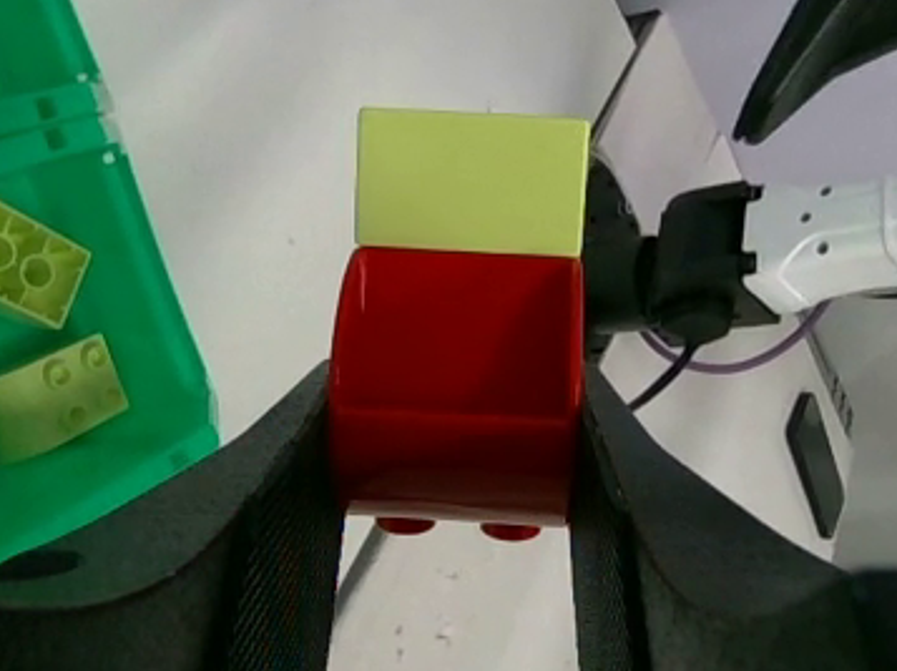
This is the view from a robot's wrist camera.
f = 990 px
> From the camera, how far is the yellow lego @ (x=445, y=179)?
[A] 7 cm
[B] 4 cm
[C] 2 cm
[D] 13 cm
D
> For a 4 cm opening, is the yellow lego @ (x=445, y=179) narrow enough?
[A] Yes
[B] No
A
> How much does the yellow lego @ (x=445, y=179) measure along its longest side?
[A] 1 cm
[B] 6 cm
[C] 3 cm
C
